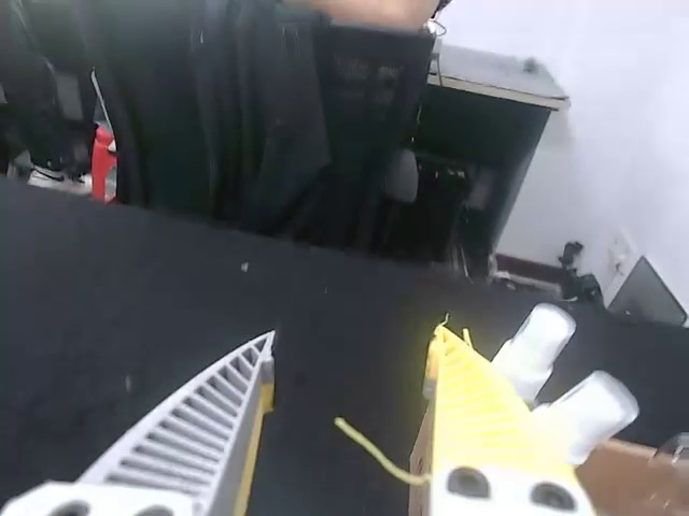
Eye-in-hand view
### Estimate the camera's range to the spot at x=496, y=484.
7.6 cm.

### What's the distance to the spot at x=410, y=461 from the camera position?
Close to 30.4 cm.

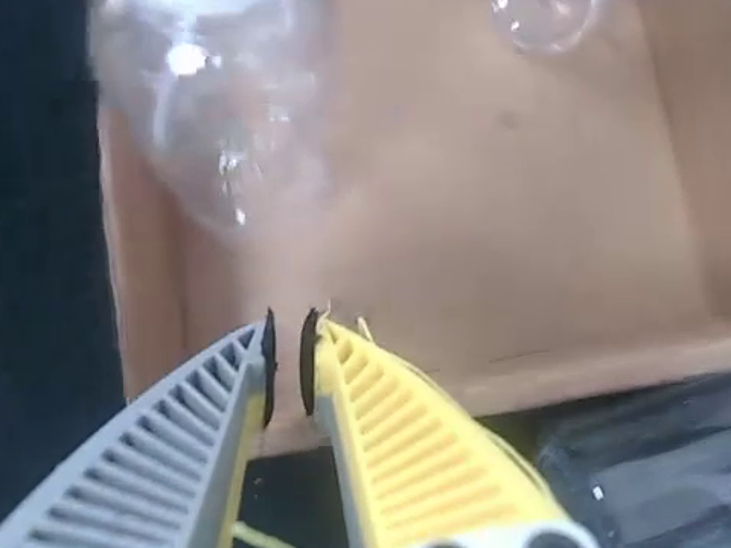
### Estimate the camera's range to the spot at x=57, y=189.
20.4 cm.

### What's the distance to the spot at x=570, y=19 from the camera position?
Close to 22.2 cm.

